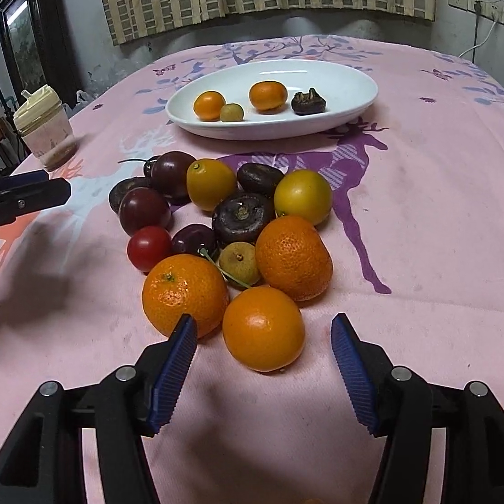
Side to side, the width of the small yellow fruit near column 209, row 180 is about 34 millimeters.
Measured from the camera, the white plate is 314 millimeters away.
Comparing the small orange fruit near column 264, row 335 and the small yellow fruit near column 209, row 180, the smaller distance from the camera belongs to the small orange fruit.
